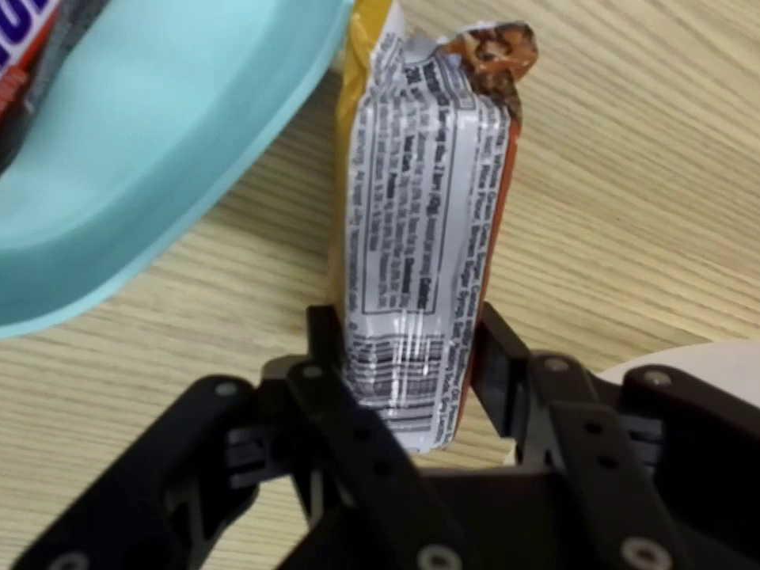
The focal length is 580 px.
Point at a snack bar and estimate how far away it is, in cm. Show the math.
Pixel: (416, 229)
Endpoints: (340, 212), (495, 243)
Apparent size = √((495 − 340)² + (243 − 212)²) = 158 px
Actual size ≈ 3.7 cm
Depth = focal length × actual size ÷ apparent size = 580 × 3.7 ÷ 158 = 13.6 cm
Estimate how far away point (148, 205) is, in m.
0.170
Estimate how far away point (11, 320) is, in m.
0.157
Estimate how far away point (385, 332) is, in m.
0.143
